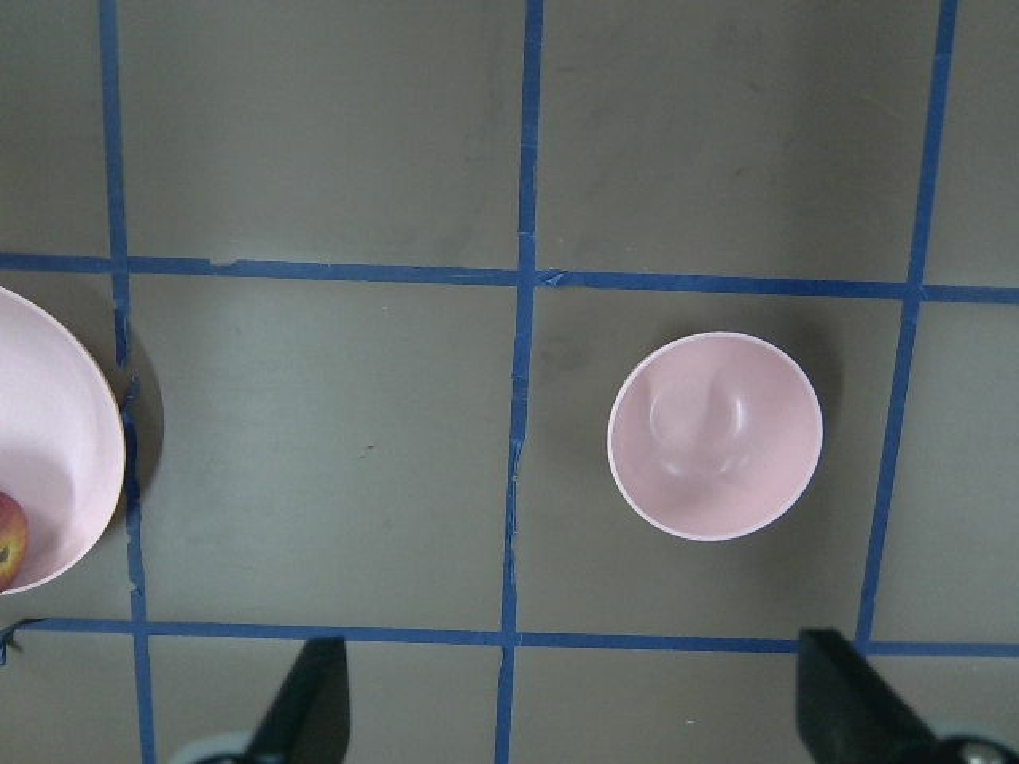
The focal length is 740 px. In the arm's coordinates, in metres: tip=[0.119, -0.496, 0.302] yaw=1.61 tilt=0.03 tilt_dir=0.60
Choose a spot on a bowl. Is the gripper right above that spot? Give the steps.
Bowl: at (717, 428)
Where the gripper would land: (529, 416)
Offset right in the image: about 0.117 m
Offset up in the image: about -0.011 m
Image right, in the arm's axes = (cos(yaw), sin(yaw)) = (cos(1.61), sin(1.61)) = (-0.039, 0.999)
Image up, in the arm's axes = (-sin(yaw), cos(yaw)) = (-0.999, -0.039)
Move = offset right * image right + offset up * image up = 0.117 * (-0.039, 0.999) + (-0.011) * (-0.999, -0.039) = (0.006, 0.117) m
New position = tip + move = (0.119, -0.496) + (0.006, 0.117) = (0.125, -0.379) m
Length of the move = sqrt(0.006^2 + 0.117^2) = 0.117 m
Lined up (within 0.02 m)? 0.117 >= 0.02, so no
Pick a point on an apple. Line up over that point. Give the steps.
Apple: at (11, 516)
Where the gripper would land: (529, 416)
Offset right in the image: about -0.312 m
Offset up in the image: about -0.049 m
Image right, in the arm's axes = (cos(yaw), sin(yaw)) = (cos(1.61), sin(1.61)) = (-0.039, 0.999)
Image up, in the arm's axes = (-sin(yaw), cos(yaw)) = (-0.999, -0.039)
Move = offset right * image right + offset up * image up = -0.312 * (-0.039, 0.999) + (-0.049) * (-0.999, -0.039) = (0.061, -0.310) m
New position = tip + move = (0.119, -0.496) + (0.061, -0.310) = (0.180, -0.806) m
Length of the move = sqrt(0.061^2 + (-0.310)^2) = 0.316 m
Lined up before the move (within 0.02 m)? 0.316 >= 0.02, so no
